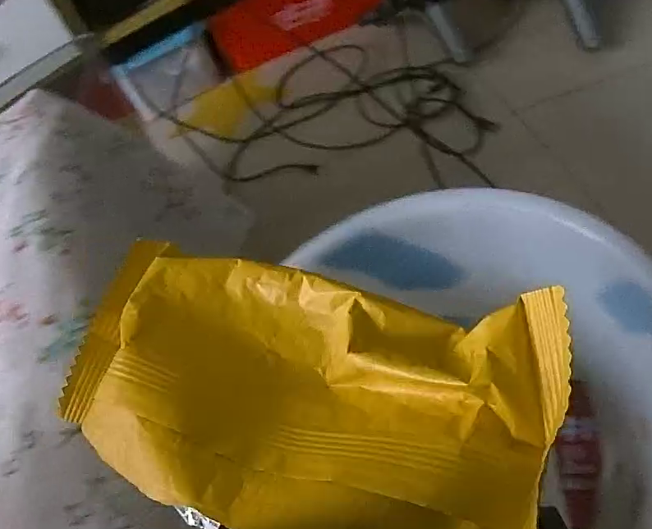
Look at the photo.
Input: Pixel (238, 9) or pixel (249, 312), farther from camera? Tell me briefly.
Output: Looks like pixel (238, 9).
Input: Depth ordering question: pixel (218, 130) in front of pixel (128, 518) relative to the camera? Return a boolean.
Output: False
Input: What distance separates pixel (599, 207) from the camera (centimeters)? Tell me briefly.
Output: Maybe 53.3 cm.
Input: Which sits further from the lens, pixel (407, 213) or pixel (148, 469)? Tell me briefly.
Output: Farther: pixel (407, 213)
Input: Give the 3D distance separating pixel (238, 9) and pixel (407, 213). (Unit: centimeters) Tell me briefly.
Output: approx 67.9 cm
